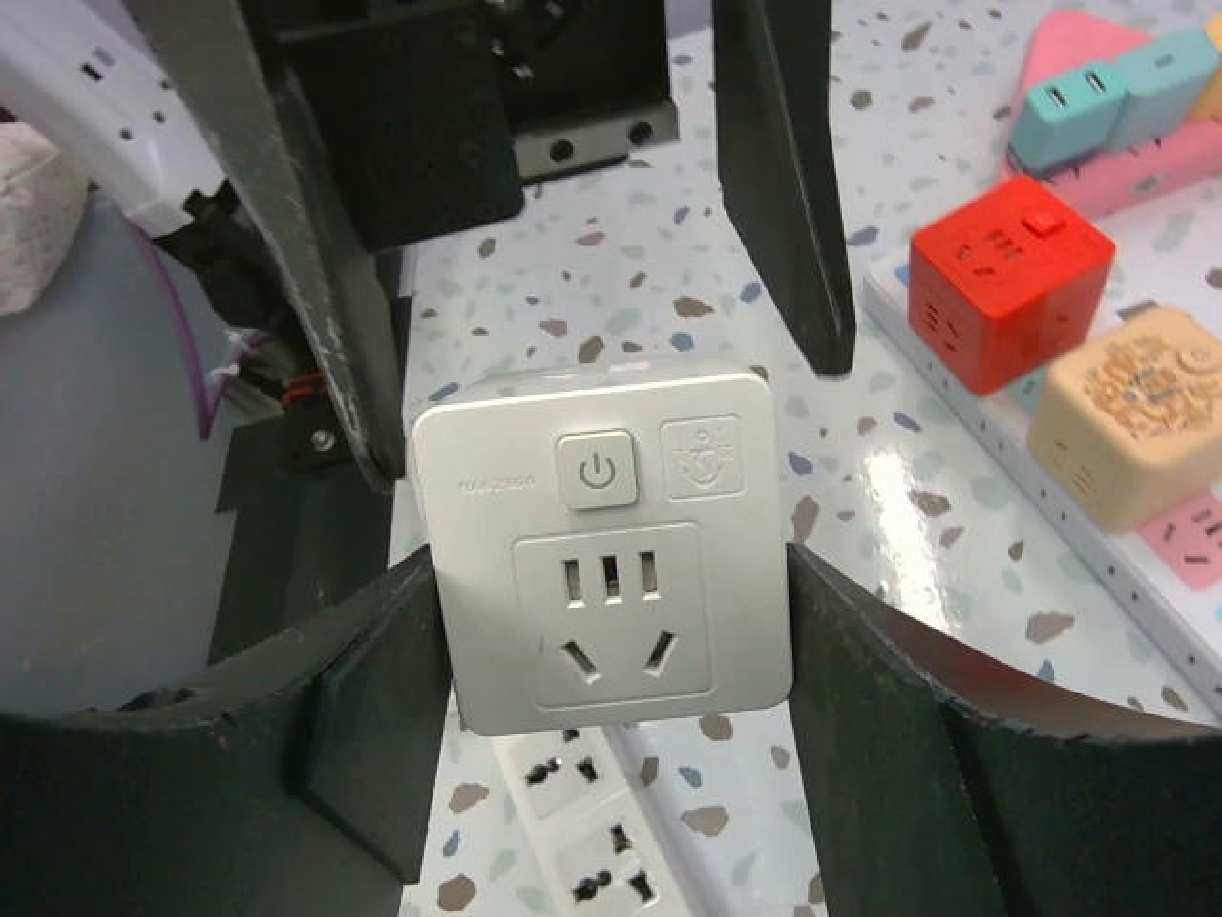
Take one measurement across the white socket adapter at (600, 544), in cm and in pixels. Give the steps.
Physical span ≈ 5.7 cm
Endpoints: (436, 561), (782, 526)
Apparent span = √((782 - 436)² + (561 - 526)²) = 348 px
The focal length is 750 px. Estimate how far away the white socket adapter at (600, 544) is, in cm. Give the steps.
Distance from the camera = focal length × physical span / apparent span = 750 × 5.7 / 348 = 12.3 cm
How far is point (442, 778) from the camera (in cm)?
36.5
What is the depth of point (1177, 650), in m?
0.291
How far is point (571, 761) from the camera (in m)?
0.322
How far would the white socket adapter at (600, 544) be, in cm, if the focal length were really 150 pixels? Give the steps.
Distance from the camera = focal length × physical span / apparent span = 150 × 5.7 / 348 = 2.5 cm
